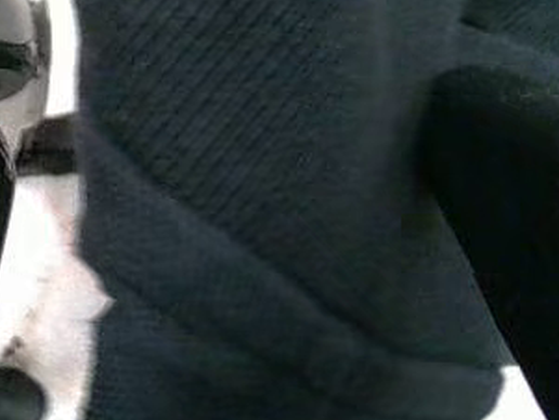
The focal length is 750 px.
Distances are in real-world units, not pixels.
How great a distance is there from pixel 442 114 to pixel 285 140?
2.5 cm

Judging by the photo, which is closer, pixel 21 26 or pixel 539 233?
pixel 539 233

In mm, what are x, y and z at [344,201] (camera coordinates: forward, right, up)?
(91, 7, 1)

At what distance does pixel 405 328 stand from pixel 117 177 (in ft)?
0.148

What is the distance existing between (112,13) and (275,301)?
3.8 centimetres

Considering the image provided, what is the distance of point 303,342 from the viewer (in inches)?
3.66

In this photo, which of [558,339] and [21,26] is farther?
[21,26]

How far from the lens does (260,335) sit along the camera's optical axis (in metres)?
0.090

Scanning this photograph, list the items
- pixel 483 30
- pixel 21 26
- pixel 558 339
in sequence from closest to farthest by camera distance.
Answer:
pixel 558 339
pixel 483 30
pixel 21 26

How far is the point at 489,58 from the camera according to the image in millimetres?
113

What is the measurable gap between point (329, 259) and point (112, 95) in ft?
0.107

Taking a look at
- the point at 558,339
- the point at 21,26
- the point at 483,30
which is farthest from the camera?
the point at 21,26

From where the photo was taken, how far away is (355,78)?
88 millimetres

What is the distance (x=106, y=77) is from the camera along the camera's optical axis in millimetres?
80

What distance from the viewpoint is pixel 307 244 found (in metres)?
0.089

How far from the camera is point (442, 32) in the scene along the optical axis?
0.357ft

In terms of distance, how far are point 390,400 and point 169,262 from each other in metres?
0.040

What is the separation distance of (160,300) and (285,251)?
15 mm

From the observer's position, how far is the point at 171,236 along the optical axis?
8.2 centimetres

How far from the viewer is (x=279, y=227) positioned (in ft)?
0.284

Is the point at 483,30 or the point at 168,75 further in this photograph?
the point at 483,30

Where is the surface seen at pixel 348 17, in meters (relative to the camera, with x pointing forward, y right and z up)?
(0.086, 0.008, 0.022)

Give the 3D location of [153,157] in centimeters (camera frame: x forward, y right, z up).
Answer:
(8.1, -1.4, 0.6)
